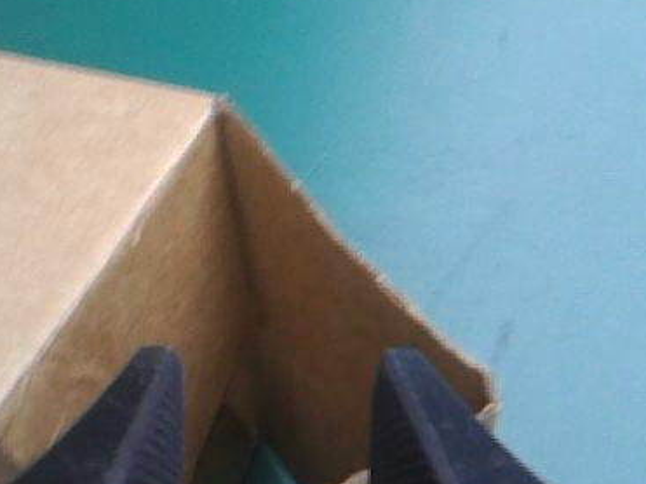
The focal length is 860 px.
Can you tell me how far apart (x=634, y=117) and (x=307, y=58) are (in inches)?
5.99

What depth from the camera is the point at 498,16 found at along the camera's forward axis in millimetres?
417

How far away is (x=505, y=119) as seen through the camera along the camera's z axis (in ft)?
1.30

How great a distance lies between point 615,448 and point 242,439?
0.14 metres

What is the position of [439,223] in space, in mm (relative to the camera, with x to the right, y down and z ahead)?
(51, -8, 383)

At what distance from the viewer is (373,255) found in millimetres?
381

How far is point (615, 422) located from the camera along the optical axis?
0.35m

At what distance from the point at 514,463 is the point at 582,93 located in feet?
1.10

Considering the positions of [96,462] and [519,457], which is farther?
[519,457]

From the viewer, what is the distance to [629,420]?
0.35m

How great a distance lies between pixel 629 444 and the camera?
1.128 ft

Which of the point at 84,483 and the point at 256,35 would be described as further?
the point at 256,35

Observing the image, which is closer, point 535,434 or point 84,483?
point 84,483

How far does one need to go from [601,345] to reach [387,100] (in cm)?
14.3

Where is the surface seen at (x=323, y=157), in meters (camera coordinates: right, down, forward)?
(0.000, -0.039, 0.400)

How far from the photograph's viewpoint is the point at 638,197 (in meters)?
0.38

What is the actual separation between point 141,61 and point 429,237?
0.17m

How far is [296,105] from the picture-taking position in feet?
1.35

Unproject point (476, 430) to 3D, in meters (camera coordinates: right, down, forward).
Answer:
(0.017, 0.021, 0.098)

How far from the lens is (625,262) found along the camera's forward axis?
1.212ft

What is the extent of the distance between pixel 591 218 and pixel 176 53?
0.21m
